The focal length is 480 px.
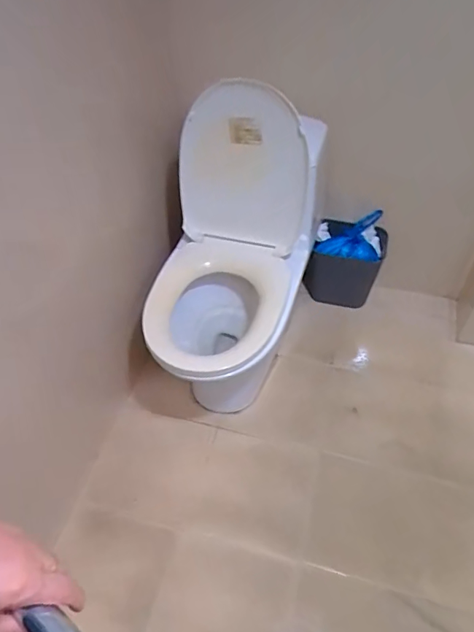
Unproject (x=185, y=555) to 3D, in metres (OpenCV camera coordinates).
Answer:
(-0.128, 0.593, 1.200)

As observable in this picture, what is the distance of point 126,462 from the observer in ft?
4.405

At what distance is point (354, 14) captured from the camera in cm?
119.2

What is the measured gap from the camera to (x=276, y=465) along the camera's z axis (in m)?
1.383

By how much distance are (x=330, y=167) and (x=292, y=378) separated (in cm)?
67.5

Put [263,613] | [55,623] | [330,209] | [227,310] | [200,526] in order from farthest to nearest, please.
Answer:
[330,209], [227,310], [200,526], [263,613], [55,623]

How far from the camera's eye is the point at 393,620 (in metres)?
1.091

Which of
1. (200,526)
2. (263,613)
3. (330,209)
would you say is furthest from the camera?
(330,209)

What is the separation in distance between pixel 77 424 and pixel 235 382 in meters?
0.469

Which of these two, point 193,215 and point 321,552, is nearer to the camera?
point 321,552

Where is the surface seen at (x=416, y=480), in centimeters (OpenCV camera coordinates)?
(49.6, 45.3, 133.3)

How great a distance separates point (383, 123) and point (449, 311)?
26.15 inches

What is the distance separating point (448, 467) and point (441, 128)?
1.025 metres

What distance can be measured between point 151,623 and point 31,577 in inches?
34.07

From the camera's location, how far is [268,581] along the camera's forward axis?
1.164 metres

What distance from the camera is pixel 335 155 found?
4.923 feet

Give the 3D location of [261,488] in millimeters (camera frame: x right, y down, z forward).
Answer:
(68, 478, 1341)

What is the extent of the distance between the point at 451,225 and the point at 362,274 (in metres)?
0.333

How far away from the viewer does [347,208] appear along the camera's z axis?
1.627 meters

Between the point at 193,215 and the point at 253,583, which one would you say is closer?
the point at 253,583

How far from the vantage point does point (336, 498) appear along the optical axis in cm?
130.6

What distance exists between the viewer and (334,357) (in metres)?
1.617
